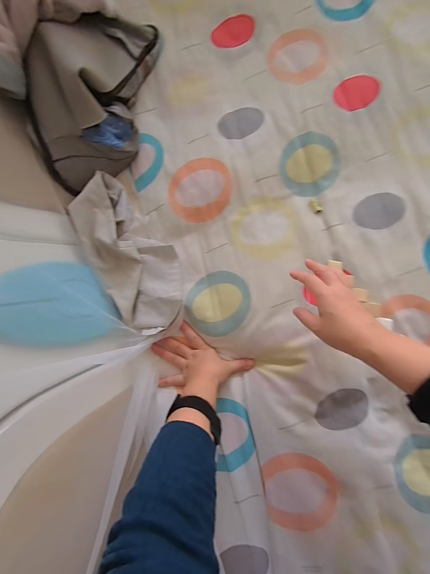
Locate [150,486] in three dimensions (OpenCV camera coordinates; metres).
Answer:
(-0.058, 0.178, 0.223)

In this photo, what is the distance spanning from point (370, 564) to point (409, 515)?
9.4 cm

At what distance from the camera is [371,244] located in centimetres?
45.5

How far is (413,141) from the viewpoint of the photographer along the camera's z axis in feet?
1.560

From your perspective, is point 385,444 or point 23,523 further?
point 385,444

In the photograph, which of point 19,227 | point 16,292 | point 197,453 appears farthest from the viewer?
point 19,227

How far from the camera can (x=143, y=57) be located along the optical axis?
1.607 ft

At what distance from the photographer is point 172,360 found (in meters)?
0.464

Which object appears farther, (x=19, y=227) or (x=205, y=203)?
(x=205, y=203)

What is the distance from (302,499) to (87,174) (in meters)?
0.668

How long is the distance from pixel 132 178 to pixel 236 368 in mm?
416

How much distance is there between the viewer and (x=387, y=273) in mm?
444

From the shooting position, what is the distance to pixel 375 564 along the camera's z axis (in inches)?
14.80

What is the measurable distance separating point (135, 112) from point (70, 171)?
18.7 centimetres

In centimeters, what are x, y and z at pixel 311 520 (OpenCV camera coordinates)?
(15.1, 36.5, 39.0)

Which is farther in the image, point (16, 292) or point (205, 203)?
point (205, 203)

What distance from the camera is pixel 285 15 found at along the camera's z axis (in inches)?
20.08

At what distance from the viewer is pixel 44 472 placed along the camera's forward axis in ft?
0.984

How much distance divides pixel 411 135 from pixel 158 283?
21.90 inches

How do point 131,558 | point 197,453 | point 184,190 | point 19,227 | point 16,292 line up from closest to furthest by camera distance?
1. point 131,558
2. point 197,453
3. point 16,292
4. point 19,227
5. point 184,190

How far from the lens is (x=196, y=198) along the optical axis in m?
0.472

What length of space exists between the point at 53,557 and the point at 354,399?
457 millimetres

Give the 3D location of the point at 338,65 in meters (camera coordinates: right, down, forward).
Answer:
(0.242, -0.434, 0.489)
